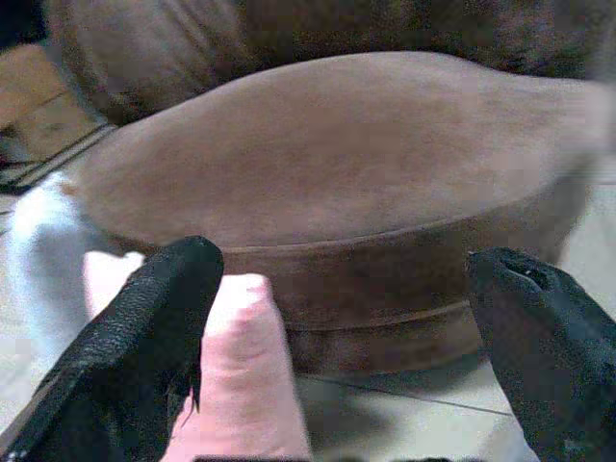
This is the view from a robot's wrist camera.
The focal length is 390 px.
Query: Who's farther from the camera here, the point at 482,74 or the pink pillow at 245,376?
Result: the point at 482,74
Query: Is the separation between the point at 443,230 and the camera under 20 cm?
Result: no
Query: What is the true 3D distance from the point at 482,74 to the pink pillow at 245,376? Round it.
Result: 47 cm
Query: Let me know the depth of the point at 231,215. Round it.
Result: 40 cm
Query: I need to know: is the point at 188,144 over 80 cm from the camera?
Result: no
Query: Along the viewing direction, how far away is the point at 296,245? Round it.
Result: 38 cm
